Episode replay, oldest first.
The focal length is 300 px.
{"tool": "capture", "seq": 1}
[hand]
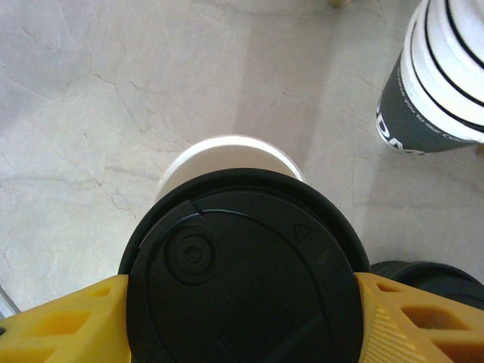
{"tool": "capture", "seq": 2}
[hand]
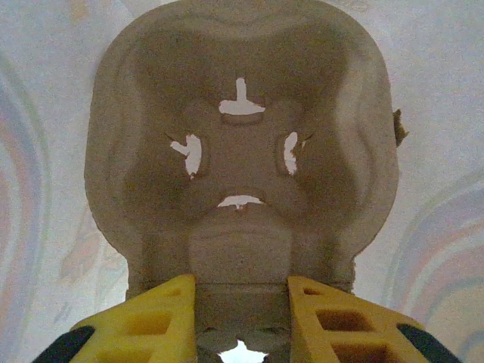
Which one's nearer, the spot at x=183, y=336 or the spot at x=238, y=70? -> spot at x=183, y=336
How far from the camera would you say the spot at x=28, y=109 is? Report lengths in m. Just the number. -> 0.210
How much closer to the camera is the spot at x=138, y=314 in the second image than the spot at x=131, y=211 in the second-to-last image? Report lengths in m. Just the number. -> 0.214
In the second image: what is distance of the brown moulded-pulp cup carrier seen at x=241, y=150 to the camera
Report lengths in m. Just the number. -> 0.129
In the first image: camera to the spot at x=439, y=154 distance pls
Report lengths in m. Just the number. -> 0.238
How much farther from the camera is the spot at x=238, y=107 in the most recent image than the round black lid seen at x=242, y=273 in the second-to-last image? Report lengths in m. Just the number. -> 0.044
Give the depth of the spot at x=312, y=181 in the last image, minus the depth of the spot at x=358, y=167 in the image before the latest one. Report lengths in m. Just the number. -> -0.134
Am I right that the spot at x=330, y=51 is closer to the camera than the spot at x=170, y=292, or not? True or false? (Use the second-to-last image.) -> false
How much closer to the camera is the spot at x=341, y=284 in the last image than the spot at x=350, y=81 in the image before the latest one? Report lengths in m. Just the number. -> 0.166
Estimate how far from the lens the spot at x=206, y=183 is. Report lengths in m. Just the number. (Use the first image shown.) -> 0.104
